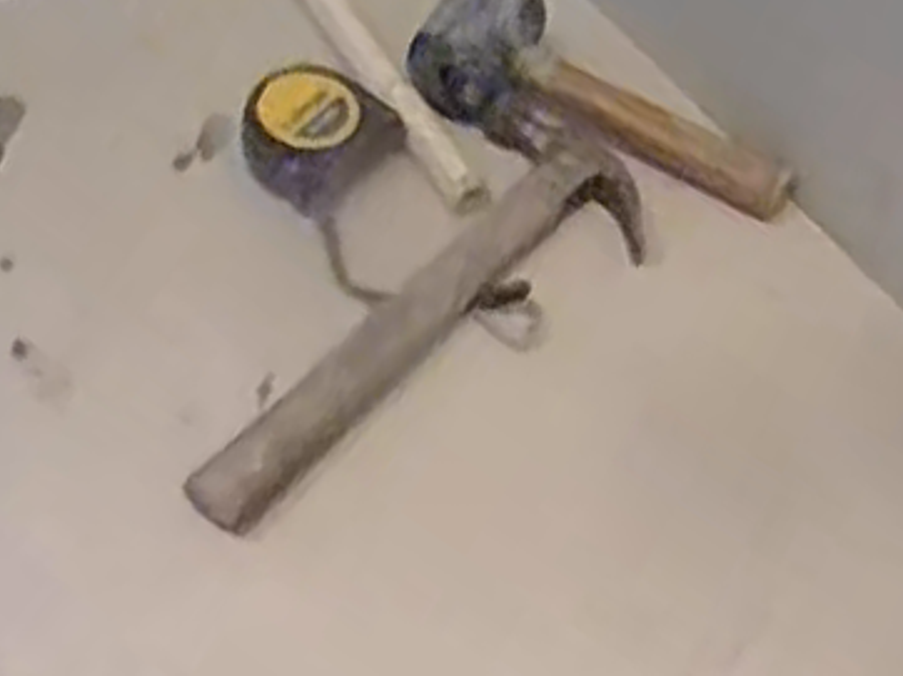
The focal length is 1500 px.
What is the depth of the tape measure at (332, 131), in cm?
84.1
